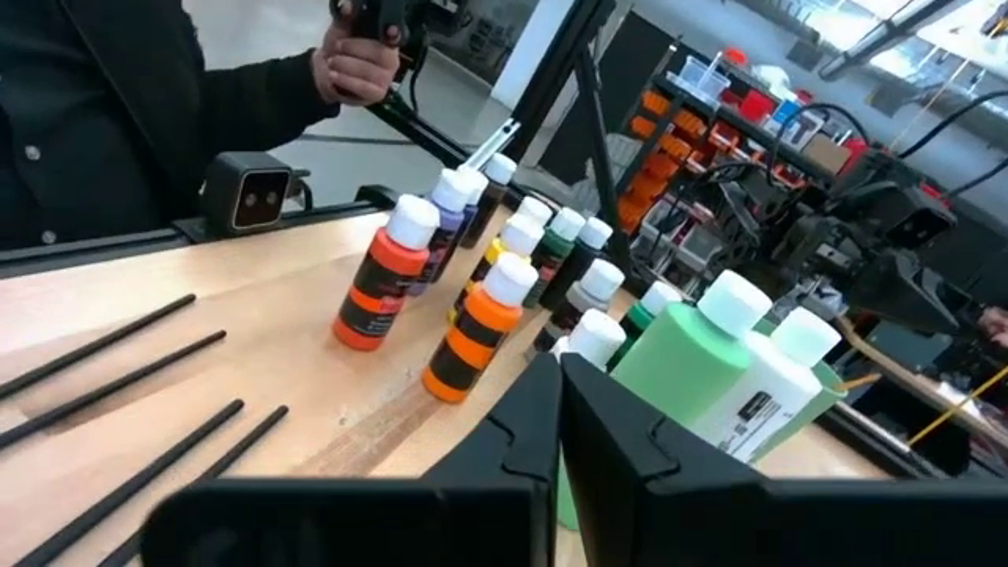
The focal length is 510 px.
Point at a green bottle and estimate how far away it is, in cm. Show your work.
Position in the image: (684, 363)
Opposite edges: (662, 314), (739, 376)
Apparent size = sqrt((739 - 662)**2 + (376 - 314)**2) = 99 px
True size ~ 4.5 cm
Depth = focal length * true size / apparent size = 510 * 4.5 / 99 = 23.2 cm
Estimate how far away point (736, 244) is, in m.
0.64
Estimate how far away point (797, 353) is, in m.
0.28
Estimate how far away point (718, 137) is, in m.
2.05
